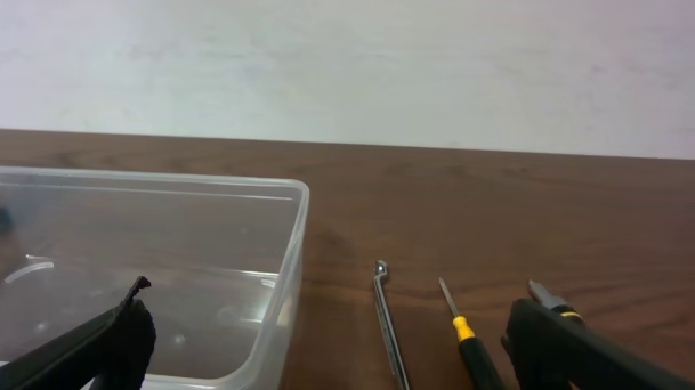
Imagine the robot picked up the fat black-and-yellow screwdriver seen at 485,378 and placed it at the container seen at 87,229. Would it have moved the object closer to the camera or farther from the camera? Farther.
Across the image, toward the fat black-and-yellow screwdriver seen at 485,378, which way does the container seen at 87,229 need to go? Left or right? Right.
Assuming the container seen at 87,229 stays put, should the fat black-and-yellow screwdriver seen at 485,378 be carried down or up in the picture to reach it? Up.
